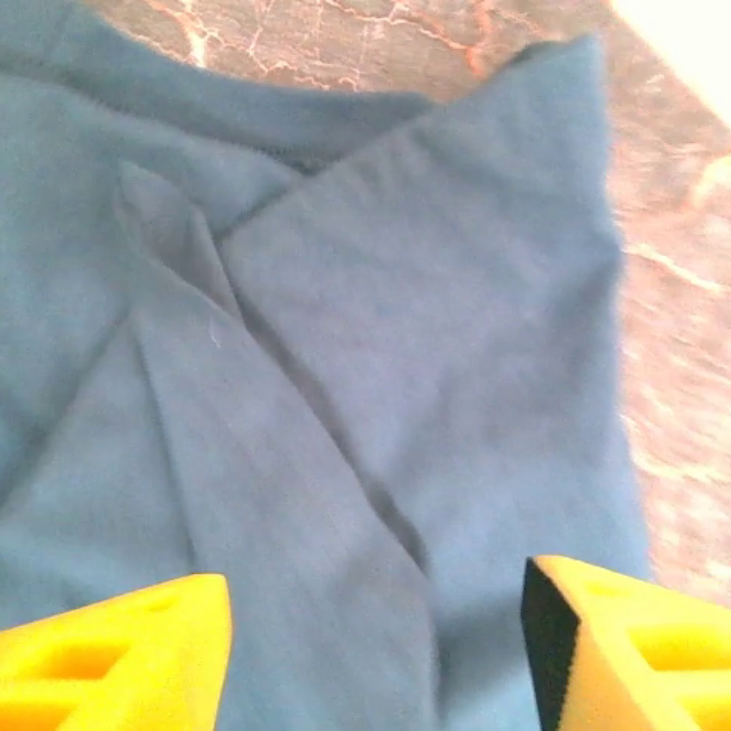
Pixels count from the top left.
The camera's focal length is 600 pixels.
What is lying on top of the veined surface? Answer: A piece of blue-grey fabric
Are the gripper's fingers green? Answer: No, the gripper's fingers are yellow.
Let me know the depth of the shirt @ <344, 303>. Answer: 0.17 metres
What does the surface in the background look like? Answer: It is a brownish, stone-like surface with lighter and orange veins running through it.
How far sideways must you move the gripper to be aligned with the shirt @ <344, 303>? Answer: 0.01 metres left
